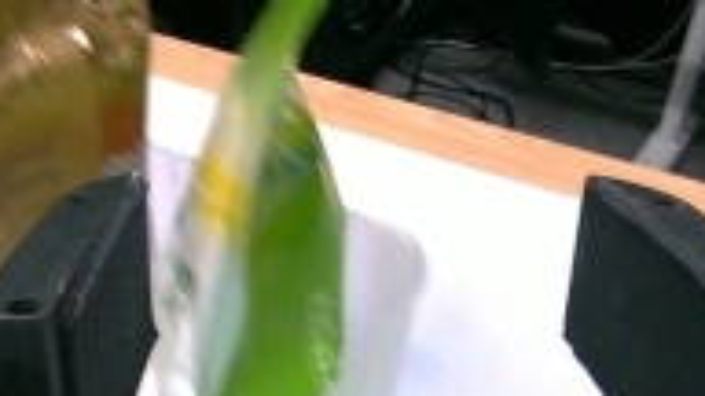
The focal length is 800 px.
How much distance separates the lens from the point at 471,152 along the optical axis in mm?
505

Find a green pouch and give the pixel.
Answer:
[258, 317]

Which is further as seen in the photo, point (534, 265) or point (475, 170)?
point (475, 170)

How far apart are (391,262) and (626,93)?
179.7 centimetres

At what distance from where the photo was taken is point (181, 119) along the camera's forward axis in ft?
1.624

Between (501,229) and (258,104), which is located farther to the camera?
(501,229)

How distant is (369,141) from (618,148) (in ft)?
4.480

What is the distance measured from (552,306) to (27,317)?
0.324 metres

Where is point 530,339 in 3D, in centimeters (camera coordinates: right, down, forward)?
(7.5, 6.1, 34.8)

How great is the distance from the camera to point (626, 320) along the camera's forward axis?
9.3cm

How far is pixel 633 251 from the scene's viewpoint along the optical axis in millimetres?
91

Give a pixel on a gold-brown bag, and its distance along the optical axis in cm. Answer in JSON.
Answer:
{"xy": [12, 97], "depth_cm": 18.6}

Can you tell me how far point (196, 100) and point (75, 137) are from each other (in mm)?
324

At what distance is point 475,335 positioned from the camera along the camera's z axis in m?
0.349

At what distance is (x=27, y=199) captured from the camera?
0.199 meters

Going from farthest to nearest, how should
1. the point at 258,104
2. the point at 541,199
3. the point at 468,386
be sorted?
the point at 541,199
the point at 468,386
the point at 258,104

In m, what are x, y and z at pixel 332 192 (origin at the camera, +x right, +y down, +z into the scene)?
(-0.007, -0.002, 0.243)

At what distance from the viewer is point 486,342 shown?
1.133 feet

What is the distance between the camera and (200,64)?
0.598 m
